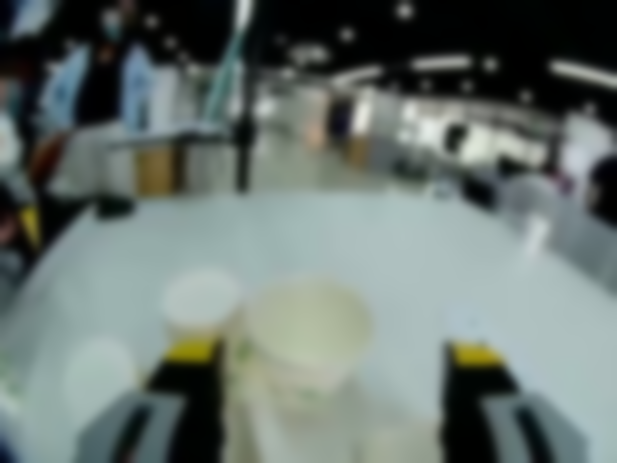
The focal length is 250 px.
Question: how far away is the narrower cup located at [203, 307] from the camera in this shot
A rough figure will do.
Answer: About 5 inches from the camera.

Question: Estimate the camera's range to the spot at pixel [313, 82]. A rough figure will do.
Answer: Maybe 196 inches.

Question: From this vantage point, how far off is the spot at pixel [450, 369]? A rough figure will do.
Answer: That's 3 inches.

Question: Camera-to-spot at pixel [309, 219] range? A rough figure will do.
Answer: I'd say 19 inches.

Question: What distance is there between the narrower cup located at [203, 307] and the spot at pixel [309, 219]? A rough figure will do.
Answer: Looks like 14 inches.

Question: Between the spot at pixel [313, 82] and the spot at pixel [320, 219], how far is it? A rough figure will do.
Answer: 222 inches or so.

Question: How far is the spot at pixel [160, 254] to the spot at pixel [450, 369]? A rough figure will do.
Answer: The distance is about 14 inches.

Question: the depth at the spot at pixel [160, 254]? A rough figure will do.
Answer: I'd say 12 inches.

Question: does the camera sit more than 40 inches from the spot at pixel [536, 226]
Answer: Nope.

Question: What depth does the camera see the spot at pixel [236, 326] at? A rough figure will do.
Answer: It's about 5 inches away.

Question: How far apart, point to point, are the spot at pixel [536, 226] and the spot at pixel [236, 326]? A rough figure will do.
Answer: The distance is about 27 inches.

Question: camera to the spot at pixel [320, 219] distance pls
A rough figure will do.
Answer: Its depth is about 19 inches.

